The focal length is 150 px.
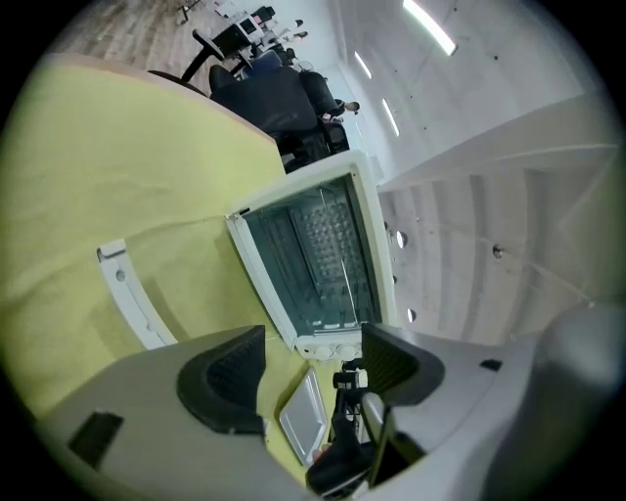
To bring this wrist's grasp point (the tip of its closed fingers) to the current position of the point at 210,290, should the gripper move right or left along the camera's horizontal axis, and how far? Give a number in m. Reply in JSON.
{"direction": "left", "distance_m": 0.183}

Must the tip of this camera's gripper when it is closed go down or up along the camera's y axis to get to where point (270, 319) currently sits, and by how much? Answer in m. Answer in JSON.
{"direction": "down", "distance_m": 0.108}

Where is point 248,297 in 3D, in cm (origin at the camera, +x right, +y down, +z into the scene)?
(-13.9, 9.4, 29.0)

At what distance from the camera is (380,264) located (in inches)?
9.19

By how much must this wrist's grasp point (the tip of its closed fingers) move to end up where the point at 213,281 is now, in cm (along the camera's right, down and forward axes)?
(-18.3, -0.5, 11.5)

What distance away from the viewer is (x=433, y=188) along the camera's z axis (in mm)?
3245

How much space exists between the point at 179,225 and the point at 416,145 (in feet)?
17.20

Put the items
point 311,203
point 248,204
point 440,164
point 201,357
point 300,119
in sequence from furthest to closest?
point 440,164, point 300,119, point 311,203, point 248,204, point 201,357

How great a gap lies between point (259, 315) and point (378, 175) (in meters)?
5.77

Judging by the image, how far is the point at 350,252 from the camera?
0.51m

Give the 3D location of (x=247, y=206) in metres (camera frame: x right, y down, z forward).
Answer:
(-0.127, -0.088, 0.260)

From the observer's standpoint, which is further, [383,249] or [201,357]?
[383,249]

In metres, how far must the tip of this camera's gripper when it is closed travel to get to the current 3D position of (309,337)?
0.29

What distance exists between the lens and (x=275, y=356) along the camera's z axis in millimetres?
315

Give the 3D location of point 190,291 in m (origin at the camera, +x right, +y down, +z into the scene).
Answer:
(-0.189, 0.057, 0.182)

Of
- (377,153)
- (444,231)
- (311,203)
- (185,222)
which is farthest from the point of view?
(377,153)

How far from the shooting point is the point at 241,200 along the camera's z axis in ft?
0.83

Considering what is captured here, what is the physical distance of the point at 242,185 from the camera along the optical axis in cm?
34.1

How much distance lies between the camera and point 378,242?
22.2 cm

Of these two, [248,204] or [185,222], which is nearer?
[185,222]

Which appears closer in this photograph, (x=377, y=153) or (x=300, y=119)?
(x=300, y=119)

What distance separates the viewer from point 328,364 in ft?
1.96

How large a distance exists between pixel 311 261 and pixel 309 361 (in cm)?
36.5

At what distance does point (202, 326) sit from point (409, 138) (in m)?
5.48

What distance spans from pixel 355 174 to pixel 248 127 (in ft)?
1.57

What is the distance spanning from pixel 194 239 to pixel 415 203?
551.9 cm

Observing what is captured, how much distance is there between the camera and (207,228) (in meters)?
0.23
